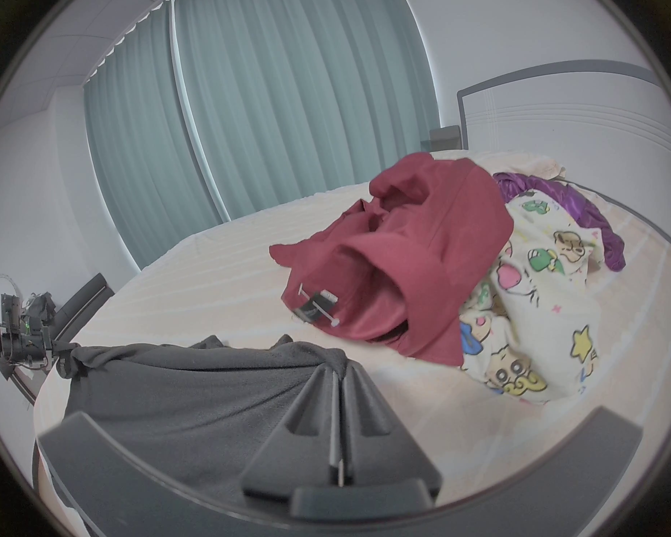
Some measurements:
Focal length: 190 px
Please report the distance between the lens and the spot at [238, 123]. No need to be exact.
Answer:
1024 millimeters
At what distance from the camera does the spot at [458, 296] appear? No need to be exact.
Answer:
107 millimeters
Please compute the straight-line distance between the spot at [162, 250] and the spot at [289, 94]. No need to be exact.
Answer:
1888 millimeters
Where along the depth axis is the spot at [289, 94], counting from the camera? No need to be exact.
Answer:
947 millimeters
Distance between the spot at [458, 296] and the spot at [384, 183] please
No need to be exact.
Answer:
172 millimeters
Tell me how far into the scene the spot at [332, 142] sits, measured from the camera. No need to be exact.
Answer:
1140 millimeters
